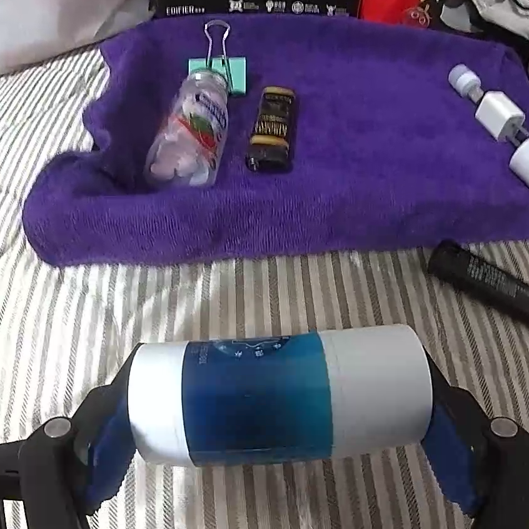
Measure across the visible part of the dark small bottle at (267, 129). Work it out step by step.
Real size ≈ 2.5 cm
Endpoints: (253, 128), (294, 131)
Size in pixels = √((294 − 253)² + (131 − 128)²) = 41 px
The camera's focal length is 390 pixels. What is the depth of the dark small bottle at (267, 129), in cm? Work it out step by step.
Depth = focal length × real size / size in pixels = 390 × 2.5 / 41 = 23.8 cm
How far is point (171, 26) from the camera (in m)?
0.264
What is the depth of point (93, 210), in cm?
15.2
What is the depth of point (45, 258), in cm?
17.0
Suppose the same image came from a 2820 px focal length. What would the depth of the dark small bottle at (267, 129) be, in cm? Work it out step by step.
Depth = focal length × real size / size in pixels = 2820 × 2.5 / 41 = 172.0 cm
